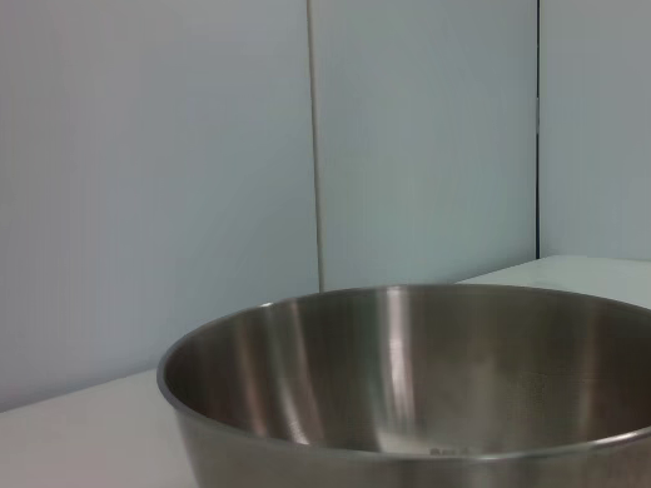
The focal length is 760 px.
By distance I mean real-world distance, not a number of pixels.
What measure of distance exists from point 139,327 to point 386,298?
253 millimetres

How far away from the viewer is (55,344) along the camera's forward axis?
544mm

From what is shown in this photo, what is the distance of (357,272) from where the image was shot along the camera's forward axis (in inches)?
29.30

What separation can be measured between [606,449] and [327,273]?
1.674 ft

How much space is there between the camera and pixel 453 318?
0.400 meters

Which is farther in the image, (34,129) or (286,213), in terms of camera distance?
(286,213)

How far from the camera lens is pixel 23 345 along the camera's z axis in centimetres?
52.8

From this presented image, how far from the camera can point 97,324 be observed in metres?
0.563

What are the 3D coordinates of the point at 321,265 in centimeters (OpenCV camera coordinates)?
(-0.4, 2.0, 70.9)

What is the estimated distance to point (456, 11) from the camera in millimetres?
802

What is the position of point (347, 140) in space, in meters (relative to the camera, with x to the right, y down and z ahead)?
(0.021, -0.097, 0.714)

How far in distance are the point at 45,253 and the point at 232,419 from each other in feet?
0.830

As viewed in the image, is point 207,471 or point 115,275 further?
point 115,275

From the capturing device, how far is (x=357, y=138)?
723 millimetres

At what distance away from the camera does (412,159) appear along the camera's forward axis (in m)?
0.781

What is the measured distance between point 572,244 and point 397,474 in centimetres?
77.4

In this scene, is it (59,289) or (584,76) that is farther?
(584,76)

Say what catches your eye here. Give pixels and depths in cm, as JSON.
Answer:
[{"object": "pale panelled wall", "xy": [135, 139], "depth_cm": 56.6}, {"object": "bowl", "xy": [447, 413], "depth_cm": 39.1}]
